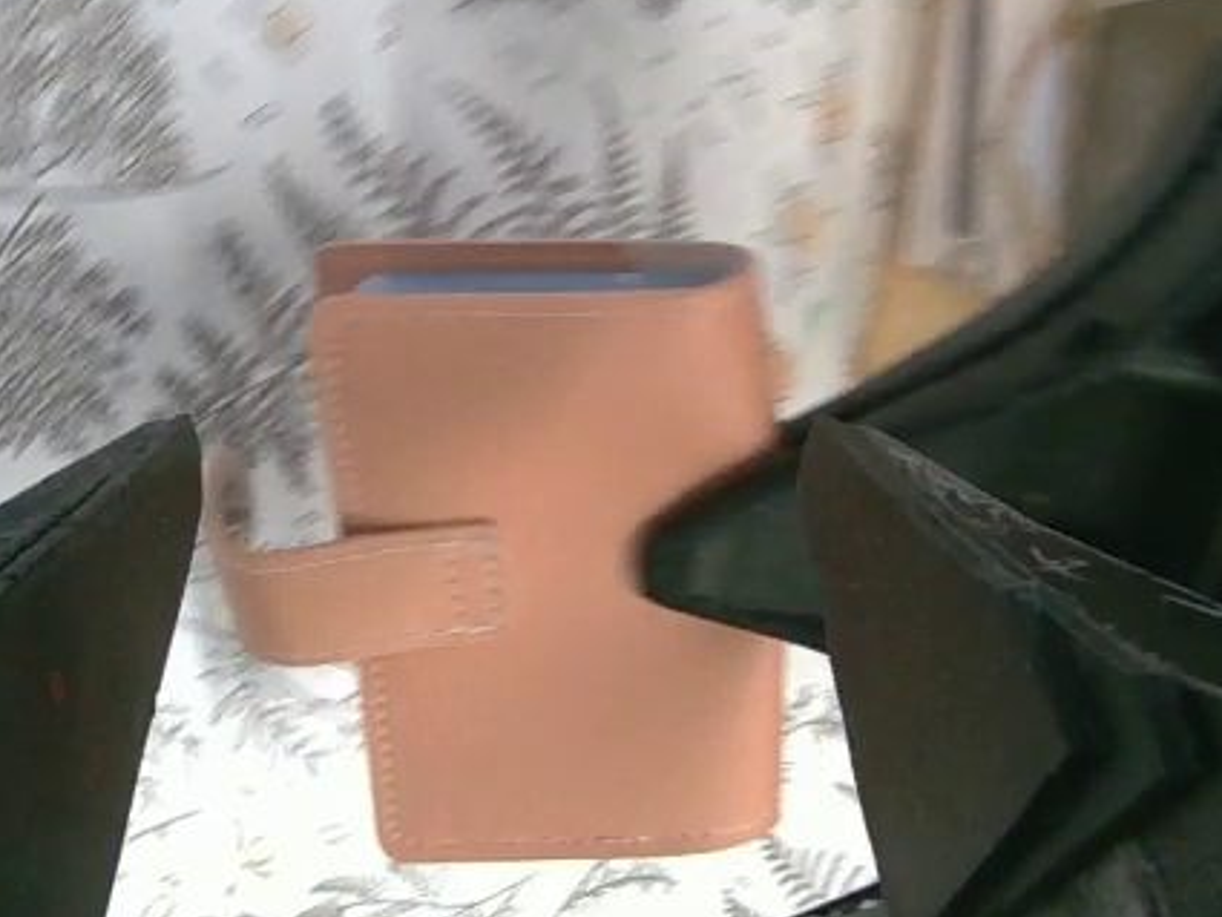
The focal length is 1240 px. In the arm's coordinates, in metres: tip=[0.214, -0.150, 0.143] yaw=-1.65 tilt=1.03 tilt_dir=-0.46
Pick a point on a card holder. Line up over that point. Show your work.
Card holder: pixel (533, 415)
Spot straight below the gripper: (346, 432)
Error right in the picture ≈ 0.024 m
Error up in the picture ≈ 0.002 m
Picture right, in the arm's axes = (cos(yaw), sin(yaw)) = (cos(-1.65), sin(-1.65)) = (-0.079, -0.997)
Picture up, in the arm's axes = (-sin(yaw), cos(yaw)) = (0.997, -0.079)
Move = error right * picture right + error up * picture up = 0.024 * (-0.079, -0.997) + 0.002 * (0.997, -0.079) = (0.000, -0.024) m
New position = tip + move = (0.214, -0.150) + (0.000, -0.024) = (0.214, -0.174) m
Length of the move = sqrt(0.000^2 + (-0.024)^2) = 0.024 m
Lined up already (within 0.02 m)? 0.024 >= 0.02, so no
